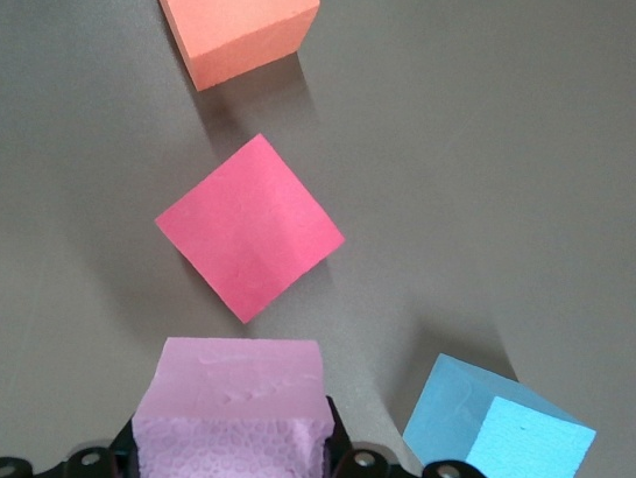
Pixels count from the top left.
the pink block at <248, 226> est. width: 0.059 metres
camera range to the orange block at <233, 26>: 0.186 metres
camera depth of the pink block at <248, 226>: 0.197 metres
